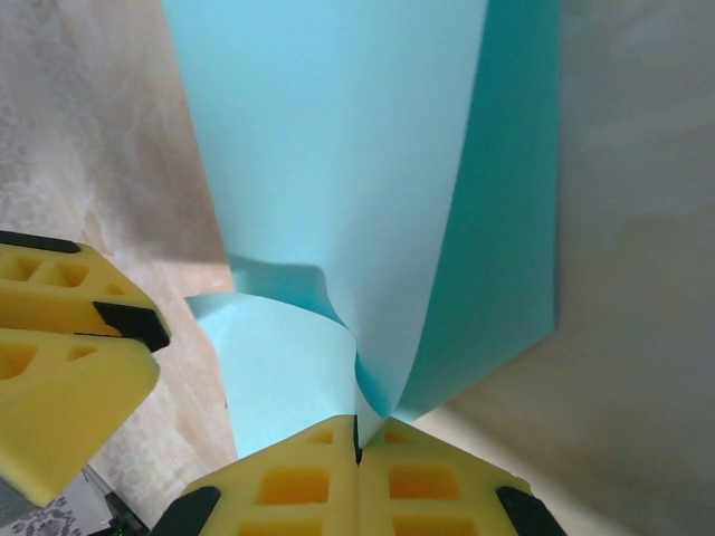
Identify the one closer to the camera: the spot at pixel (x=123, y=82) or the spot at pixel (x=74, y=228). the spot at pixel (x=123, y=82)
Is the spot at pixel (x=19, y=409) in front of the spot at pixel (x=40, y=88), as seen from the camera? yes
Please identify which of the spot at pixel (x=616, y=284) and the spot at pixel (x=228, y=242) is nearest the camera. the spot at pixel (x=616, y=284)
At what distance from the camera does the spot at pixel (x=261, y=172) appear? approximately 11.2 cm
